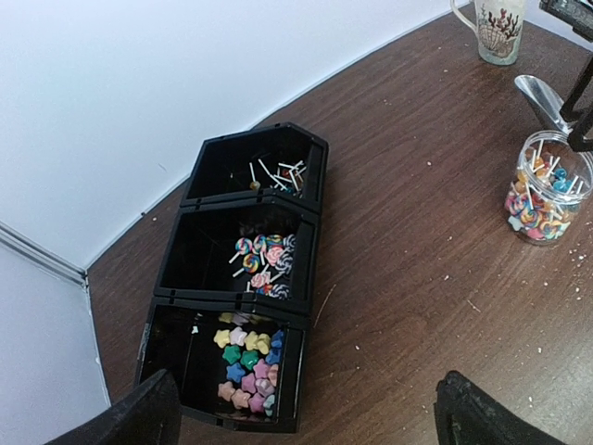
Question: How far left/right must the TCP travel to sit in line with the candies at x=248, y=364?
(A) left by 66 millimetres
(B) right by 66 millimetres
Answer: (A)

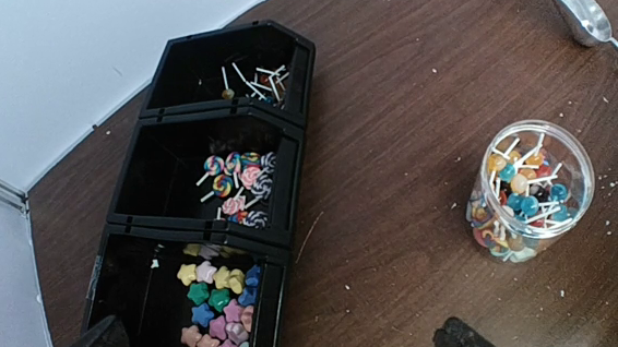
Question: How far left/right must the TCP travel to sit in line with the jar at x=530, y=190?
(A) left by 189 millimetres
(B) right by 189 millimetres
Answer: (B)

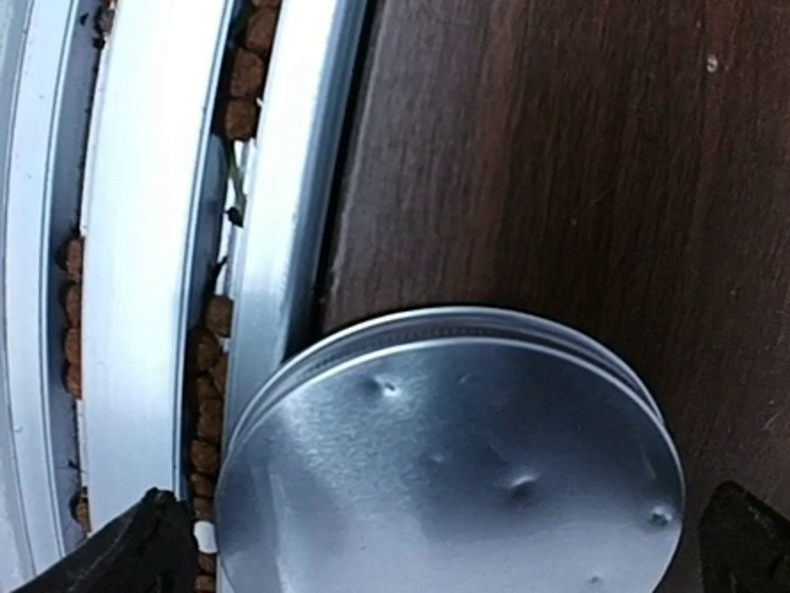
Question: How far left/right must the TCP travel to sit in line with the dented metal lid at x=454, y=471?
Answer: Right by 1 millimetre

